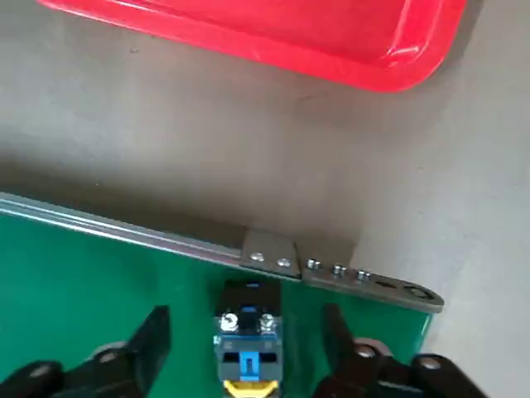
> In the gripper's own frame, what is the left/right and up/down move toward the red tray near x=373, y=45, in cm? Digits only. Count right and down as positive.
7.7, -14.8
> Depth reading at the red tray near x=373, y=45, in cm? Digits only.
20.6
